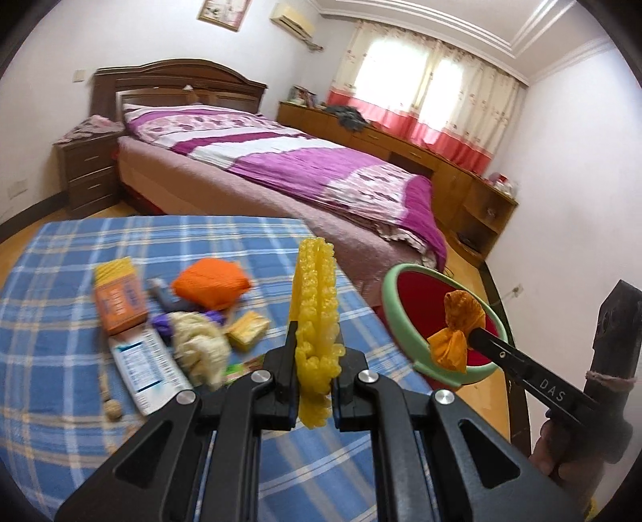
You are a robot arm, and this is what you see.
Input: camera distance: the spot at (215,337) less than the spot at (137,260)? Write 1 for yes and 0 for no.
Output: 1
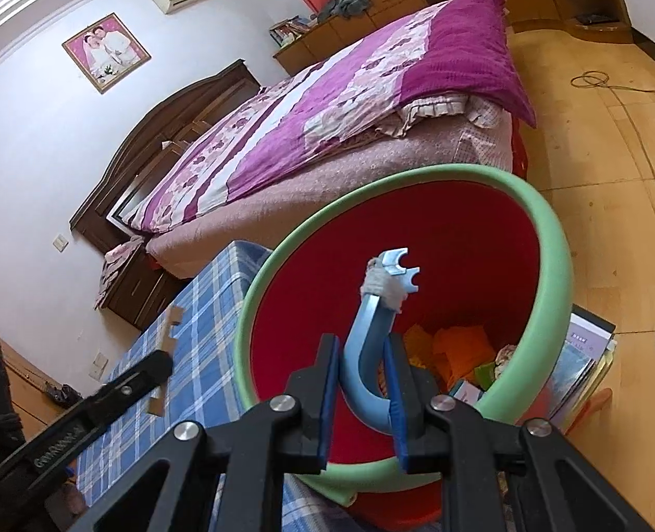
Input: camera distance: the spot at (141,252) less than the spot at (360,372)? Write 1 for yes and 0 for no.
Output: 0
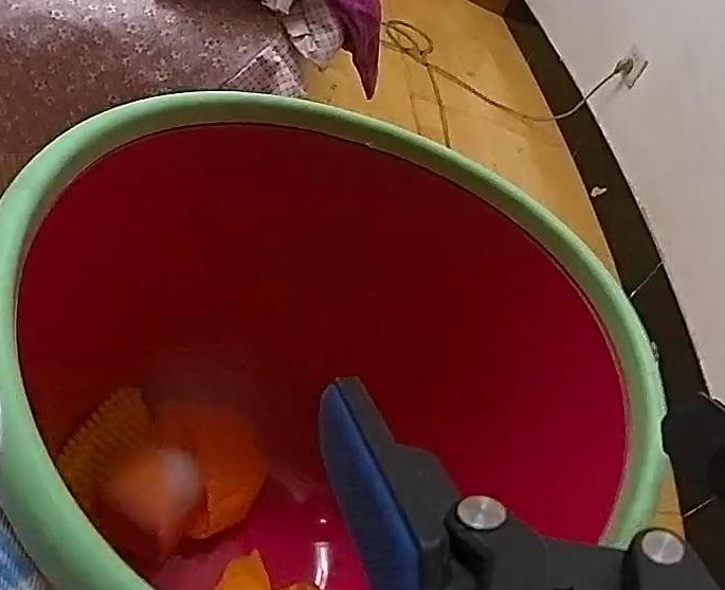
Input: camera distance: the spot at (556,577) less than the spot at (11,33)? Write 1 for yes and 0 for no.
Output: 1
